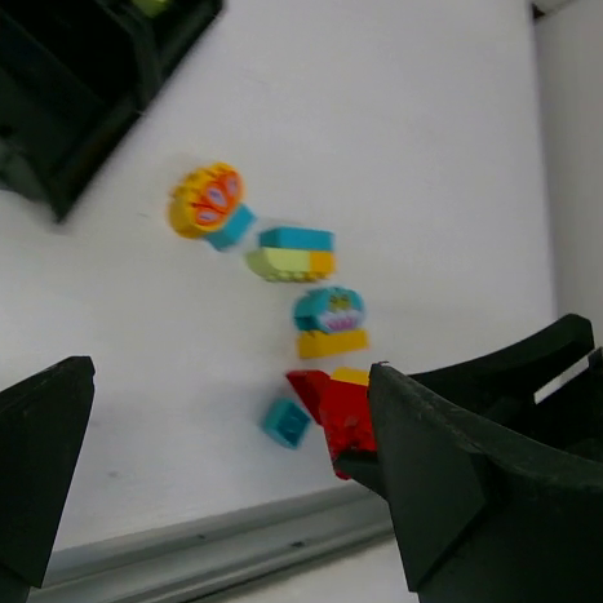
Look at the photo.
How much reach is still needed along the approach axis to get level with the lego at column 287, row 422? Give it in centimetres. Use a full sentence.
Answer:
Only counting the approach direction, the lego at column 287, row 422 is forward of the fingertip plane by 12 centimeters.
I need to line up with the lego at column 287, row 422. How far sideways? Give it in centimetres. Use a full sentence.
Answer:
The side-to-side move that centers the gripper on the lego at column 287, row 422 is 4 centimeters right.
